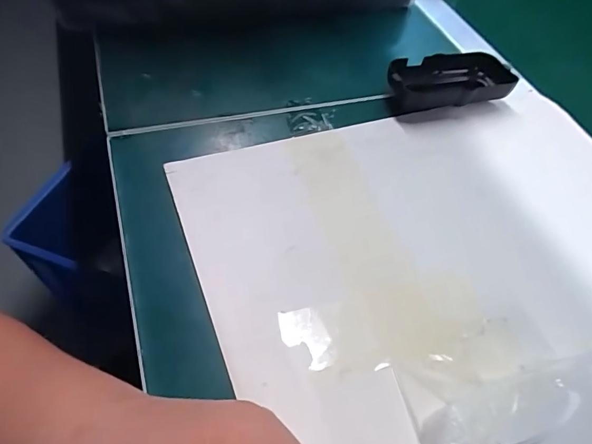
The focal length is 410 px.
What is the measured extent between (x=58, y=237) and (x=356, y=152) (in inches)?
33.24

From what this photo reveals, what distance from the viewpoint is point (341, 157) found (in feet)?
1.044

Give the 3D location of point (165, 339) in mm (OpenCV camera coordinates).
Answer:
(-70, 63, 221)

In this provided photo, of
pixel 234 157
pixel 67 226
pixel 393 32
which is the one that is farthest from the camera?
pixel 67 226

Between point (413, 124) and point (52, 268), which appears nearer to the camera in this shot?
point (413, 124)

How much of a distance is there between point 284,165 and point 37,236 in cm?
83.9

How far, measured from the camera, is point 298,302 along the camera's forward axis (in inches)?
12.80

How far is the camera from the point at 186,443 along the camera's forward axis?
132 millimetres

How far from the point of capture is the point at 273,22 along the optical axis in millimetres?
426

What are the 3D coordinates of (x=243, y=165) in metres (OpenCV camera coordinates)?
(-0.038, -0.041, 0.298)

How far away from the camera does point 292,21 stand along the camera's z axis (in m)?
0.423

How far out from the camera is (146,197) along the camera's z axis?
10.71 inches

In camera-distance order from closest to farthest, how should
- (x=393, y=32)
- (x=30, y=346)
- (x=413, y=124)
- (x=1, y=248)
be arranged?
(x=30, y=346) → (x=413, y=124) → (x=393, y=32) → (x=1, y=248)

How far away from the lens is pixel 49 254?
2.489 feet

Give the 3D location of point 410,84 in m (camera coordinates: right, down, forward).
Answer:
(0.102, -0.123, 0.368)

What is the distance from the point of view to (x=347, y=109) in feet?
1.136

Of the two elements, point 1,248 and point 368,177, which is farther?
point 1,248

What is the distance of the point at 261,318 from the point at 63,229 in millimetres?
782

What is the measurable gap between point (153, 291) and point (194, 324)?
3.3 cm

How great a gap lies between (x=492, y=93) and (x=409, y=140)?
0.290 ft

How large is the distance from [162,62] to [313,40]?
0.174 metres

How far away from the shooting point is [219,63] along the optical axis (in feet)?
1.573
